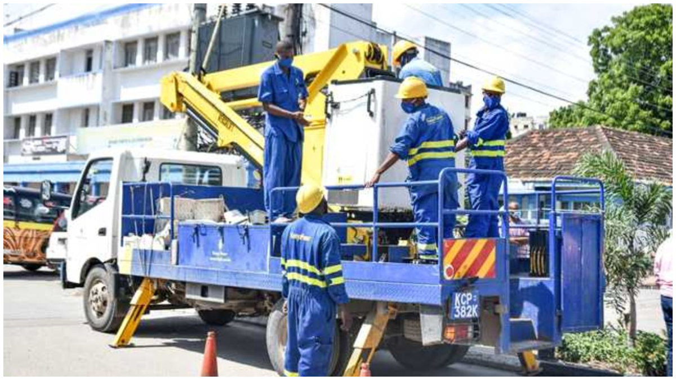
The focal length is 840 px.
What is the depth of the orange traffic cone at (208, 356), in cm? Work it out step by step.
Endpoints: (208, 331), (208, 376)
Real span ≈ 36.7 cm
Span in the image = 376 - 331 = 45 px
Depth = focal length · real span / span in the image = 840 · 36.7 / 45 = 685.1 cm
